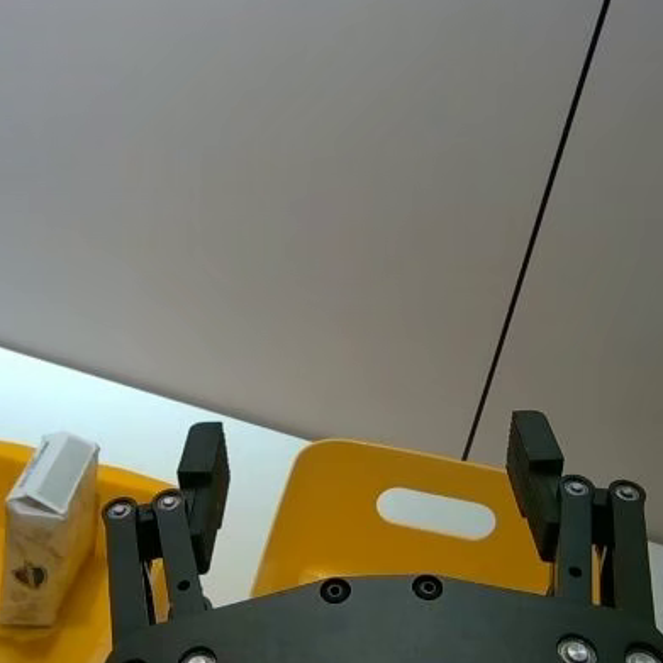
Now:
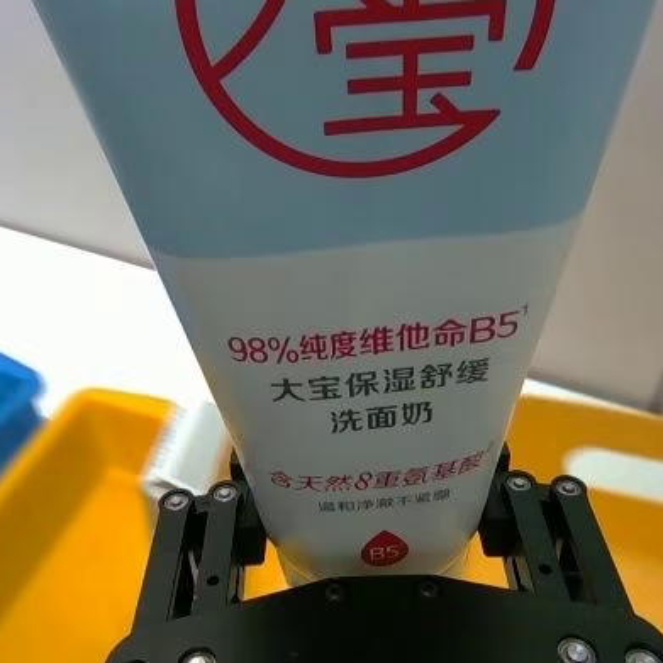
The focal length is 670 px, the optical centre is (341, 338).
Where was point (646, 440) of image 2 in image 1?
[439, 479]
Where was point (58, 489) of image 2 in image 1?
out of view
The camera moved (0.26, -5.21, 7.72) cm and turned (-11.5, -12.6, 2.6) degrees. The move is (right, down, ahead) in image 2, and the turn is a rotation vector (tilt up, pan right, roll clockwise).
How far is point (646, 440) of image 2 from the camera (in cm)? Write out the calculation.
Same point in image 1: (439, 479)
Lens distortion: small
Without the rotation = (439, 479) rotated by (11.5, 12.6, -2.6) degrees = (597, 338)
Disparity in y = 338 − 440 = -102 px
Pixels from centre = 338 − 338 = 0 px
Depth = (focal length × move down − pixels from centre × move ahead) ÷ disparity = (670 × (-5.21) − 0 × 7.72) ÷ (-102) = (-3490.7 − 0) ÷ (-102) = -3490.7 ÷ (-102) = 34.2 cm
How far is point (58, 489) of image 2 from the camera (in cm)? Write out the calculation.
Same point in image 1: out of view, so can't triangulate
Estimated depth ≈ 40.1 cm
